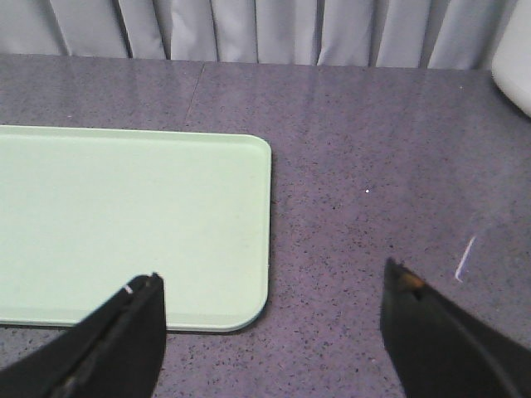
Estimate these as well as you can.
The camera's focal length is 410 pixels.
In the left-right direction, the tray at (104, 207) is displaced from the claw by 166 mm to the left.
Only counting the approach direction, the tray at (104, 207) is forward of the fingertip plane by 284 mm.
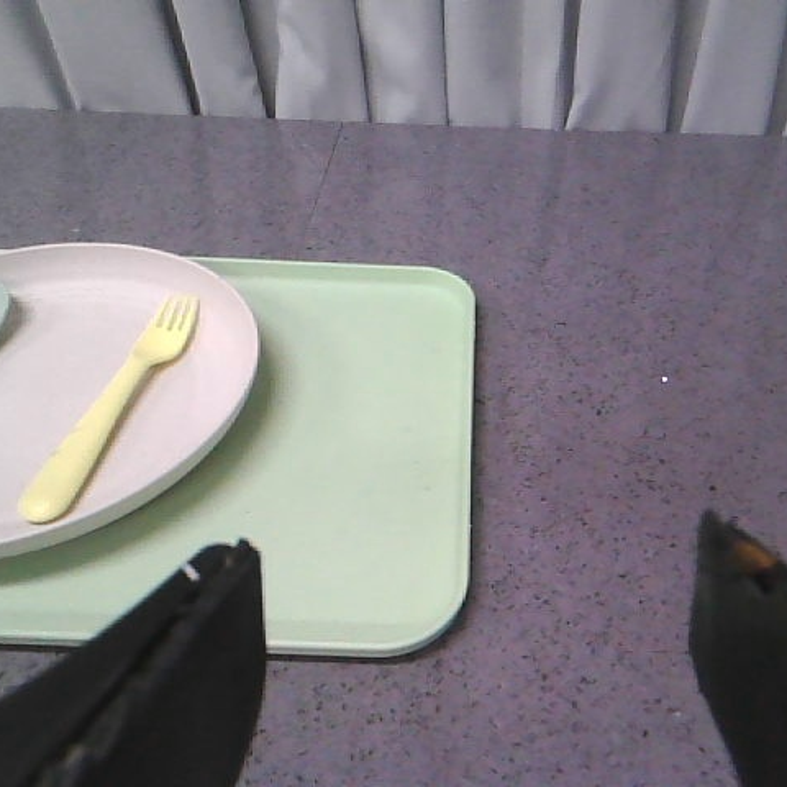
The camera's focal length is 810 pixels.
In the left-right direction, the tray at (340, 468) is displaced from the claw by 62 mm to the left.
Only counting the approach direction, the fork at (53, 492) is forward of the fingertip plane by 232 mm.
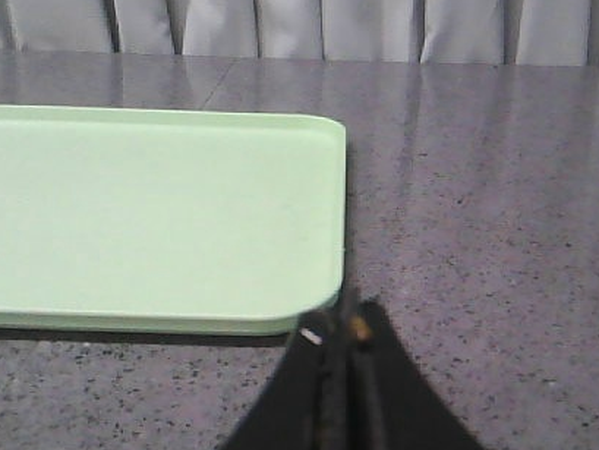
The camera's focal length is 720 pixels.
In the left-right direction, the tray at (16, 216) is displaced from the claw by 171 mm to the left.
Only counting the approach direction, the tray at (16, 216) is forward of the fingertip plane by 253 mm.
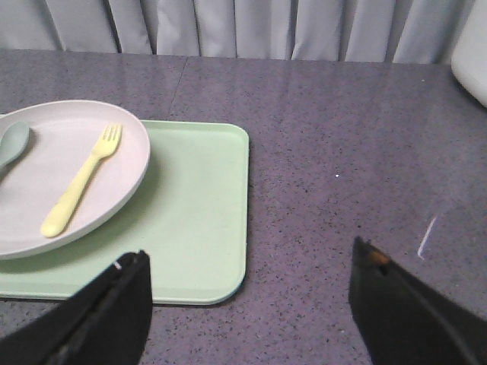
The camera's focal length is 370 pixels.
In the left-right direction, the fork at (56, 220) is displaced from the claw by 191 mm to the left.
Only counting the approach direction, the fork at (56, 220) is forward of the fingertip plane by 242 mm.
